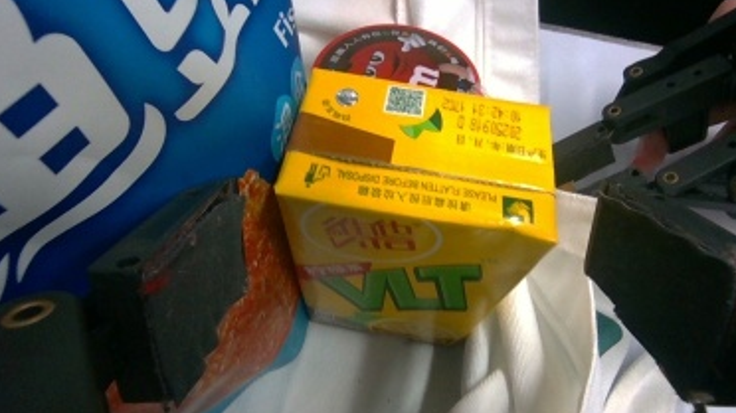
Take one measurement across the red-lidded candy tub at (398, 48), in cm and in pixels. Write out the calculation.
Actual size ≈ 5.6 cm
Opposite edges: (331, 41), (474, 65)
Size in the image = √((474 - 331)² + (65 - 41)²) = 145 px
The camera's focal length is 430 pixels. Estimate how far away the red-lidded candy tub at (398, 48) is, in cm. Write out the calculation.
Depth = focal length · actual size / size in the image = 430 · 5.6 / 145 = 16.6 cm
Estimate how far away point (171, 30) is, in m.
0.07
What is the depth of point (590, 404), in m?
0.13
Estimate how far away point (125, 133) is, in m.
0.06
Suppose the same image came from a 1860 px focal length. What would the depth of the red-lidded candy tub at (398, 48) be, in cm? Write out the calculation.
Depth = focal length · actual size / size in the image = 1860 · 5.6 / 145 = 71.8 cm
